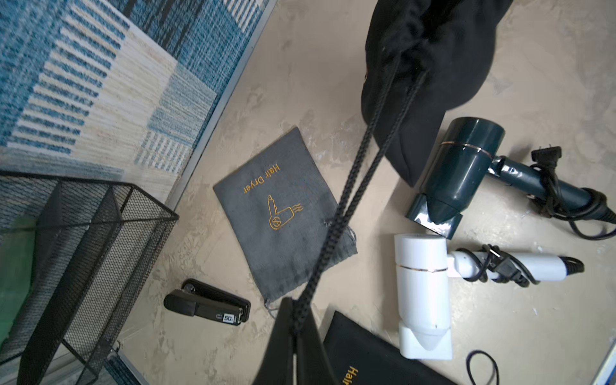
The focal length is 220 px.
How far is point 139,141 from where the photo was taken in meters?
0.401

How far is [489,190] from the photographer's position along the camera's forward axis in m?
0.335

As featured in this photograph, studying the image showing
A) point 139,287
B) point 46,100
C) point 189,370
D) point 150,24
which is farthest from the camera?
point 189,370

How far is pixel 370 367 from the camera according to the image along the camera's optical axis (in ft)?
1.110

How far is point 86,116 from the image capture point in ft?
1.056

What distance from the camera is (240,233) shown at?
1.398 ft

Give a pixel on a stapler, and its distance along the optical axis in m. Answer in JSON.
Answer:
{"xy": [206, 303], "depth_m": 0.394}

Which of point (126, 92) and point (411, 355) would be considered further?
point (126, 92)

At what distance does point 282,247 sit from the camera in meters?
0.407

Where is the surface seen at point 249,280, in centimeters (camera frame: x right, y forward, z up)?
(-9.4, 42.2, -17.1)

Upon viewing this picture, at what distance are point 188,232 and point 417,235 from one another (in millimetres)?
445

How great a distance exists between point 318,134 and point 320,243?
0.629 feet

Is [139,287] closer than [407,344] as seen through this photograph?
No

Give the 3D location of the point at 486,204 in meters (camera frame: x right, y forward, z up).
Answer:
(0.293, 0.334, -0.026)

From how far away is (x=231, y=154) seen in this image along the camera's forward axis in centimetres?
46.5

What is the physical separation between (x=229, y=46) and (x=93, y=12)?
238mm

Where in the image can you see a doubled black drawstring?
[350, 186]

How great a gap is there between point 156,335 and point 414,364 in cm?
50.8

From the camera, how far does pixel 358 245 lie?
0.377 m
